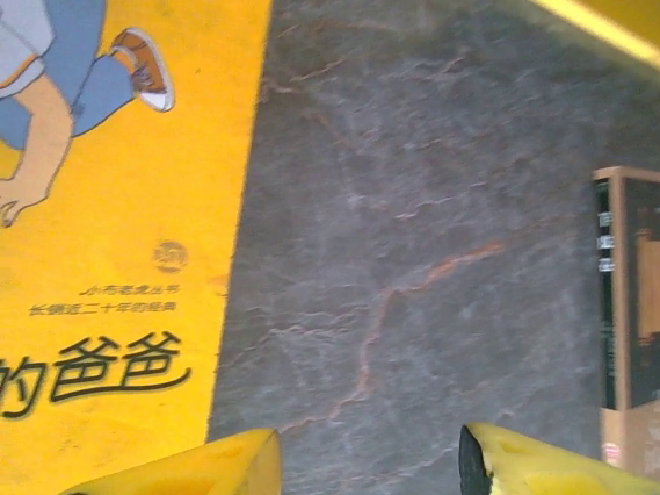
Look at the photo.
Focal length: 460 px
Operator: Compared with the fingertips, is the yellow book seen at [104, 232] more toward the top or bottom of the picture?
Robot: top
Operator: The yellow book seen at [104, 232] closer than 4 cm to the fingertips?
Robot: nope
